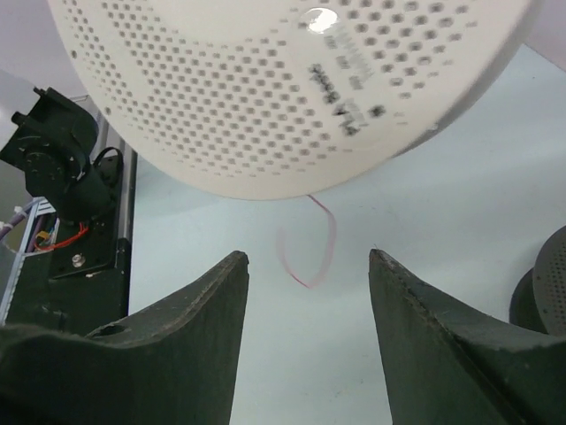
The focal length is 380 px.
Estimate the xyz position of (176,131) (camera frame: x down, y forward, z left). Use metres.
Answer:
(-0.031, 0.148, 0.040)

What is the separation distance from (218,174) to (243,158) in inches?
0.58

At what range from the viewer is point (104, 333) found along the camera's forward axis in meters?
0.072

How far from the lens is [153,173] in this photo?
0.548 metres

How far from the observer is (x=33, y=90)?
397 millimetres

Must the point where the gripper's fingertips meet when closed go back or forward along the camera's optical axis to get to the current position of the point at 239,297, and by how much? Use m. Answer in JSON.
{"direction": "back", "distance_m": 0.021}

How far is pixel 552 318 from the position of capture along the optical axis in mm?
274

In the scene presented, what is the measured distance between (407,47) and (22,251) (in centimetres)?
51.8

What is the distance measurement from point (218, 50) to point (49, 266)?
0.420 m

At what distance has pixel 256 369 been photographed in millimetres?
346

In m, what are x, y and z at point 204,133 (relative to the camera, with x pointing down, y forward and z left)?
(-0.029, 0.142, 0.028)

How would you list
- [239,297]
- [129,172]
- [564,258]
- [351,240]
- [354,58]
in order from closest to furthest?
1. [354,58]
2. [239,297]
3. [564,258]
4. [351,240]
5. [129,172]

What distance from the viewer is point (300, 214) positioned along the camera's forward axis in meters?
0.463

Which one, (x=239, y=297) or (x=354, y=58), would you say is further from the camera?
(x=239, y=297)

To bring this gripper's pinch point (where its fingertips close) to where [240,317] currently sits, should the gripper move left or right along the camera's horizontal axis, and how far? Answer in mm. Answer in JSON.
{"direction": "left", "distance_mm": 24}

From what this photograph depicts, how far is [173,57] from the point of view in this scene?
13.8 cm

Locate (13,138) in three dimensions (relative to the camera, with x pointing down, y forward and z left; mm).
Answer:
(-71, 381, 258)

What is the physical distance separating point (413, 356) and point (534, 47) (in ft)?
2.676

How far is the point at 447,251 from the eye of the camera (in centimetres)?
40.1

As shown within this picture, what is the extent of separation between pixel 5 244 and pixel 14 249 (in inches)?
0.64

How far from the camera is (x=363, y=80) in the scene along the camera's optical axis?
4.27 inches

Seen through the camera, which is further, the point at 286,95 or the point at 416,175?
the point at 416,175

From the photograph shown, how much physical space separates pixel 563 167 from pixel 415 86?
48.1cm

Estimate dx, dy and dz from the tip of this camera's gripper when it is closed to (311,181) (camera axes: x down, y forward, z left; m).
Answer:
(-0.028, -0.020, 0.000)

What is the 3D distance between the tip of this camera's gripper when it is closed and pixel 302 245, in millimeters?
283

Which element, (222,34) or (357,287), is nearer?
(222,34)

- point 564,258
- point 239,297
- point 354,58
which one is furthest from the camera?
point 564,258
